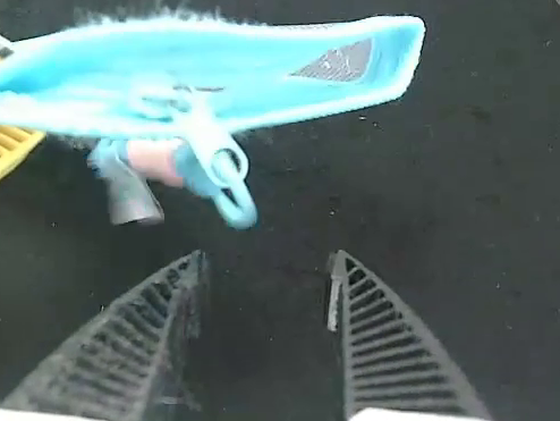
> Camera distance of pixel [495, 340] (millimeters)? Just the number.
324
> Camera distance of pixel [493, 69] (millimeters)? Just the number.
368
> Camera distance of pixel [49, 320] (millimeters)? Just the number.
262
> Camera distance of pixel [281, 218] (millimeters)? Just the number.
305
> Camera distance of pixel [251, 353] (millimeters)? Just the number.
284
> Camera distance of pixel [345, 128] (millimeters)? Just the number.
328
